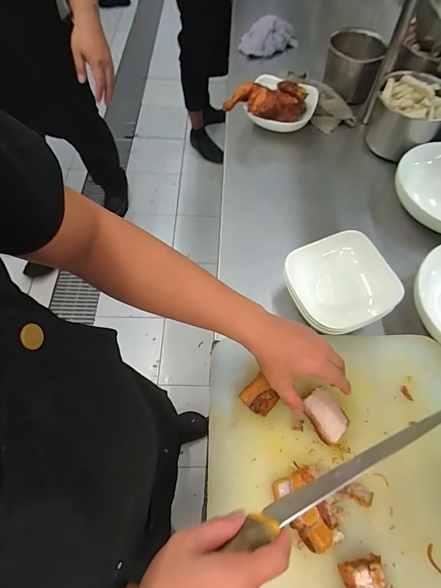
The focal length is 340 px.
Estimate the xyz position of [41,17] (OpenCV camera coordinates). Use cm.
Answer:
(-44.8, -69.6, 96.1)

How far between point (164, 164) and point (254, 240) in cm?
126.7

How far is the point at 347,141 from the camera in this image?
78.2 centimetres

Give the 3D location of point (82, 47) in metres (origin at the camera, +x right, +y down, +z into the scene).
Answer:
(-0.321, -0.575, 0.877)

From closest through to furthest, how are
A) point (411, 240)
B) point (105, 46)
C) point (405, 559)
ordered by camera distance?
1. point (405, 559)
2. point (411, 240)
3. point (105, 46)

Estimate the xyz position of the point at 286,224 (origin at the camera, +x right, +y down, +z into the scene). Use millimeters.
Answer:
(144, -144, 724)

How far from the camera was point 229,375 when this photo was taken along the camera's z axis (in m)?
0.47

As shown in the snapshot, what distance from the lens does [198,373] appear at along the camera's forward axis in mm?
1344

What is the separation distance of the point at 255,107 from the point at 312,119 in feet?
0.49

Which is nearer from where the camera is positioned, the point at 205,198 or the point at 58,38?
the point at 58,38

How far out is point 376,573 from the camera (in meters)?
0.32

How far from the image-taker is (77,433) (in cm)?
22.4

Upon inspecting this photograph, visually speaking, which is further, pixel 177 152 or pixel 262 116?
pixel 177 152

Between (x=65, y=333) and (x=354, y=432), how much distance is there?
0.37 m

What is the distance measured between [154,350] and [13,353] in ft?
4.01

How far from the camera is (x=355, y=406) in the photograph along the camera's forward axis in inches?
17.09

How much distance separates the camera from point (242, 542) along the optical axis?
0.26 metres

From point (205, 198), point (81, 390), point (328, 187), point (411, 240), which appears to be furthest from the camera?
point (205, 198)

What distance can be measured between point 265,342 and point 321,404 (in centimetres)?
12.2

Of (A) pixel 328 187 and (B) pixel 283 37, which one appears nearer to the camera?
(A) pixel 328 187

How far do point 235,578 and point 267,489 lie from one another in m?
0.17

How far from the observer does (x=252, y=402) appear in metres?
0.41

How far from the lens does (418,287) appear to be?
51.5cm
